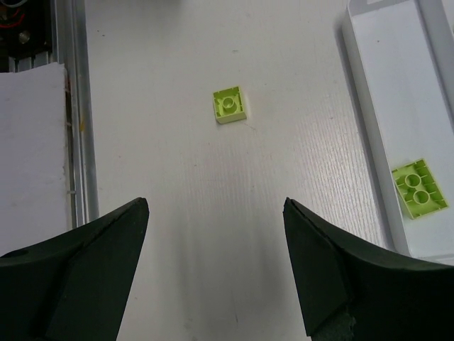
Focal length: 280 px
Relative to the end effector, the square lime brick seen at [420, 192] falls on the right.
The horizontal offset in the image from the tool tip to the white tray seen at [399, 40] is 0.185 m right.
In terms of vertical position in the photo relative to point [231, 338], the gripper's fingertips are further up.
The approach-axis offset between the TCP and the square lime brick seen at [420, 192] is 0.065 m.
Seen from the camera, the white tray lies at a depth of 0.286 m.
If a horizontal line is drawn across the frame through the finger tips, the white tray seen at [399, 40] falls above it.
